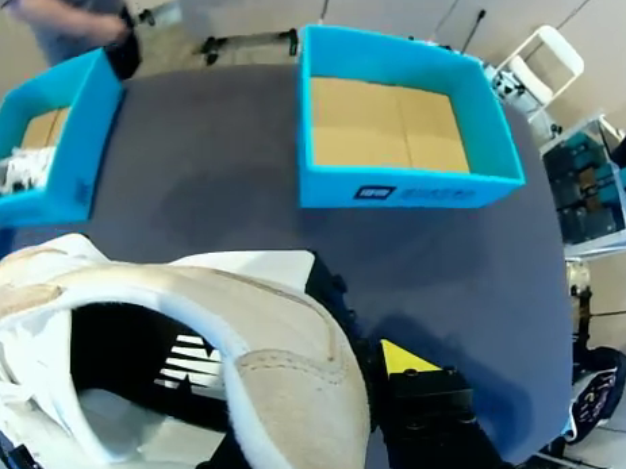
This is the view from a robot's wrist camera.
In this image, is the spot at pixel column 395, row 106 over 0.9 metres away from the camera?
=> No.
